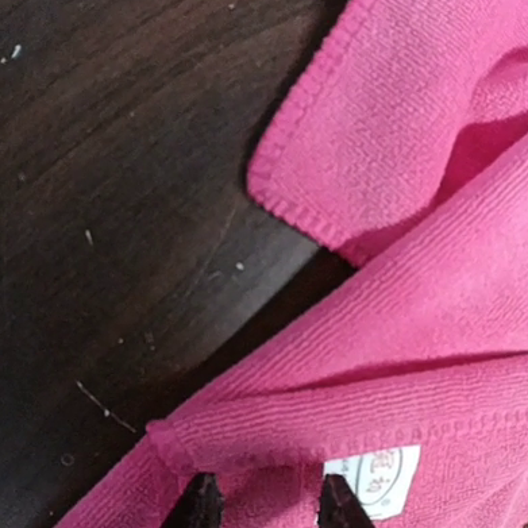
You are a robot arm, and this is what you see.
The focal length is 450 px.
Seen through the back of a slide of this image, which side holds the small white label near [378, 477], left or right?
A) left B) right
Answer:
A
Should someone behind the camera, looking the same way, grab the small white label near [378, 477] with their left or right hand if they want to reach across their body?
A) right B) left
Answer:
B
